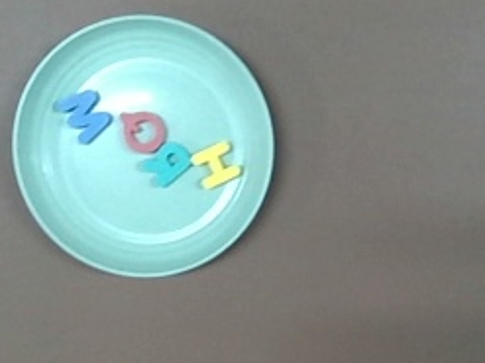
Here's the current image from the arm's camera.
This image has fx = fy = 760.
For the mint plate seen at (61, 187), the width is 20 cm.
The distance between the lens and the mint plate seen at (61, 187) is 60 cm.
